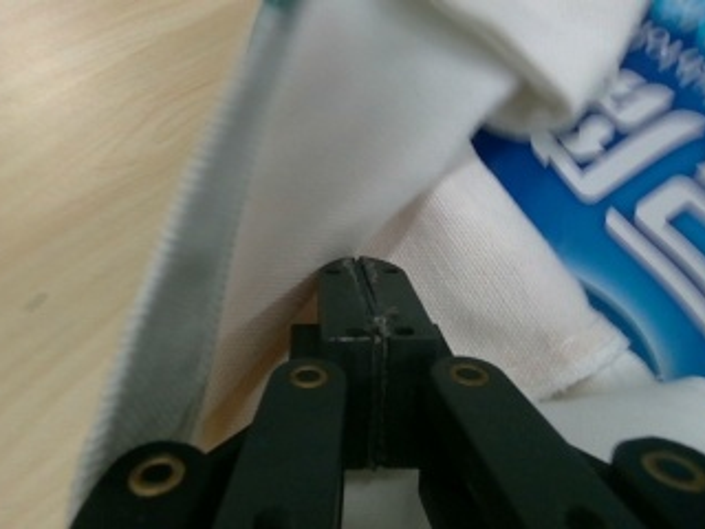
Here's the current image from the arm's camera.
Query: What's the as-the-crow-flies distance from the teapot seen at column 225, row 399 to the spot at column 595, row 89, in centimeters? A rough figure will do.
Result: not in the image
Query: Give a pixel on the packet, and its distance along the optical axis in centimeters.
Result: column 670, row 221, 12 centimeters
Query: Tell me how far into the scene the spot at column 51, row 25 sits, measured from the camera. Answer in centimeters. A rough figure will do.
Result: 23 centimeters
